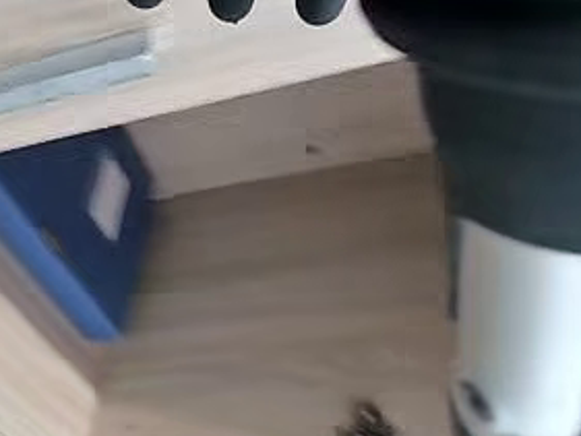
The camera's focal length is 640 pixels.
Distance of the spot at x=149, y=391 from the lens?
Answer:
0.568 m
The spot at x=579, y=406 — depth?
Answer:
0.084 m
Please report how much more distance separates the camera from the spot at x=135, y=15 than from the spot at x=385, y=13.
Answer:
0.119 m
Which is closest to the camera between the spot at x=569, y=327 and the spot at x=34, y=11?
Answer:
the spot at x=569, y=327
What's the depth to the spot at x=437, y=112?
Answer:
0.072 m
